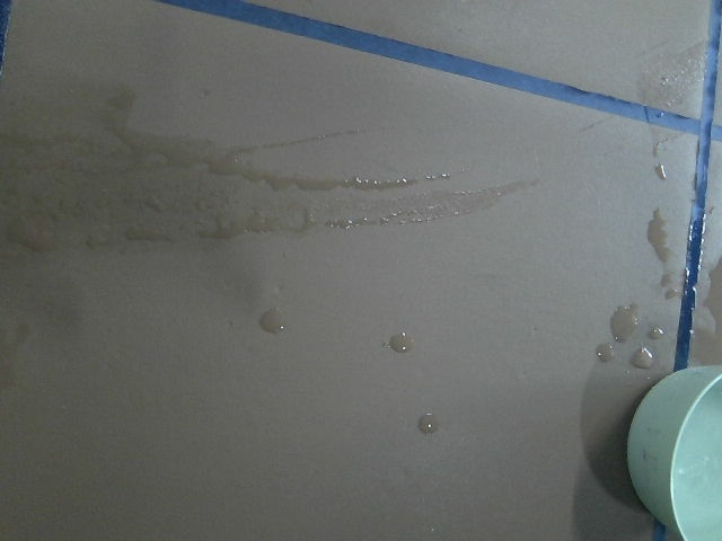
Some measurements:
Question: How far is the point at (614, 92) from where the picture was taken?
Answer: I'd estimate 31.7 centimeters.

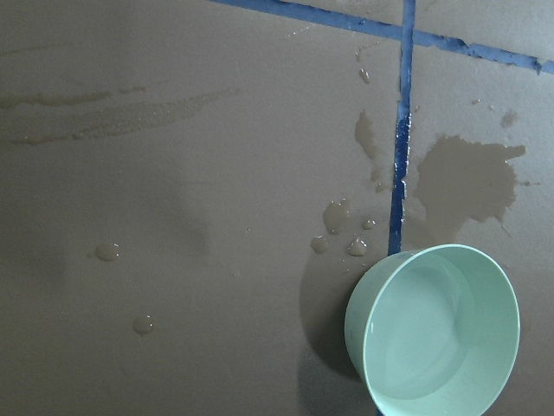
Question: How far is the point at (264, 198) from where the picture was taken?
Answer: I'd estimate 25.3 centimeters.

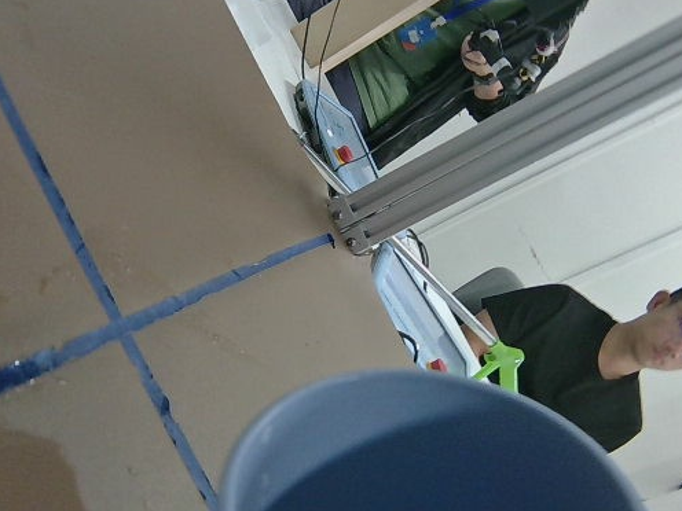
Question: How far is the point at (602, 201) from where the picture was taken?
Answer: I'd estimate 244.5 centimeters.

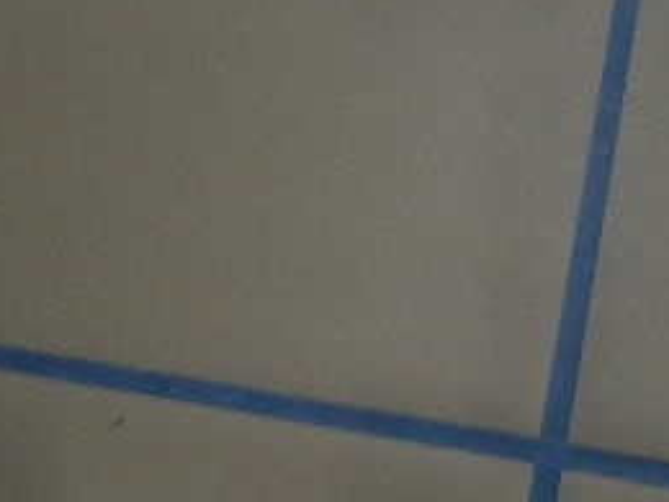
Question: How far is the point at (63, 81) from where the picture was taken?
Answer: I'd estimate 51.3 centimeters.

